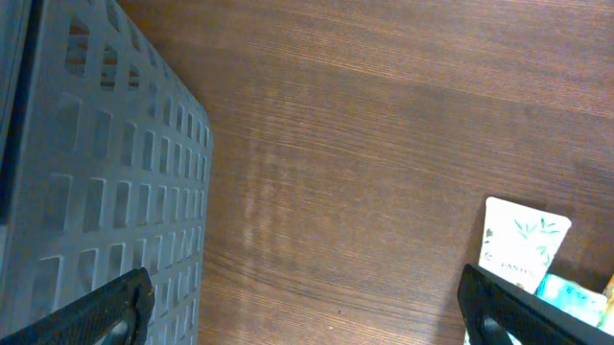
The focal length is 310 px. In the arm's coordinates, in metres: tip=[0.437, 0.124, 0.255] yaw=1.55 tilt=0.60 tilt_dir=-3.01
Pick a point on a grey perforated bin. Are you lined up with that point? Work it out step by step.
Grey perforated bin: pixel (107, 207)
Where the gripper would land, going straight down: (331, 234)
Offset right in the image ≈ -0.116 m
Offset up in the image ≈ 0.025 m
Image right, in the arm's axes = (cos(yaw), sin(yaw)) = (cos(1.55), sin(1.55)) = (0.021, 1.000)
Image up, in the arm's axes = (-sin(yaw), cos(yaw)) = (-1.000, 0.021)
Move = offset right * image right + offset up * image up = -0.116 * (0.021, 1.000) + 0.025 * (-1.000, 0.021) = (-0.027, -0.115) m
Goal = tip + move = (0.437, 0.124) + (-0.027, -0.115) = (0.410, 0.009) m
Distance to move = sqrt((-0.027)^2 + (-0.115)^2) = 0.118 m
Lined up (within 0.02 m)? 0.118 >= 0.02, so no
